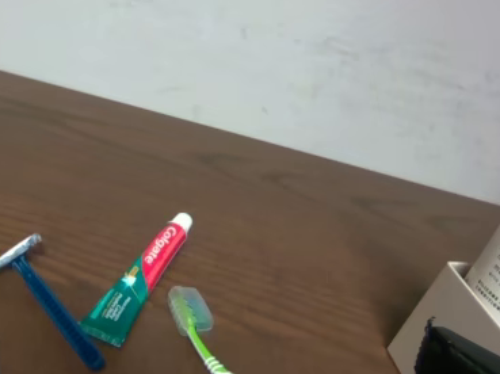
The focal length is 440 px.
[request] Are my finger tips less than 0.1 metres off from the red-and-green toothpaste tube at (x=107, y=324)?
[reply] no
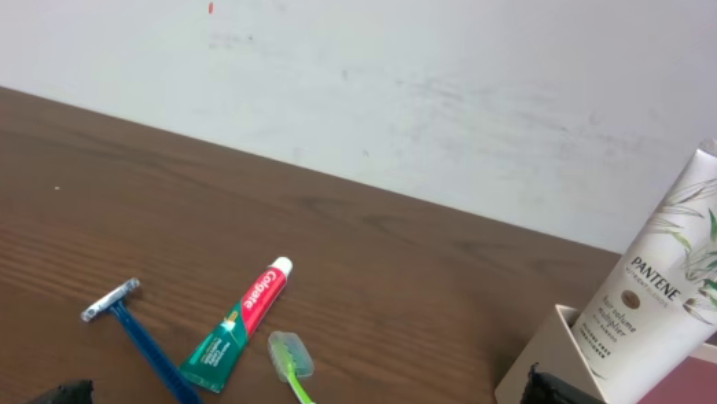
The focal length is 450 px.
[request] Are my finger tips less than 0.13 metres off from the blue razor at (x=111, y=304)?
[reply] no
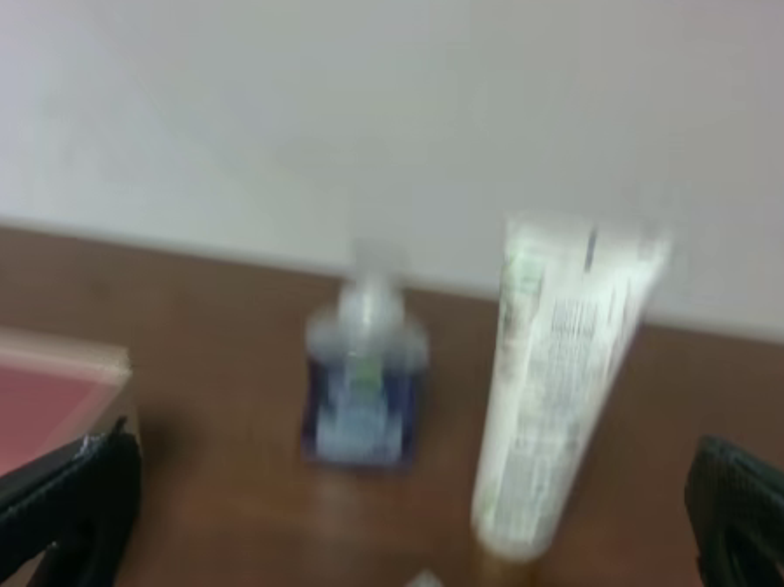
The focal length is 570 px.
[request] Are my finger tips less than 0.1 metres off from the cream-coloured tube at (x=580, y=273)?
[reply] no
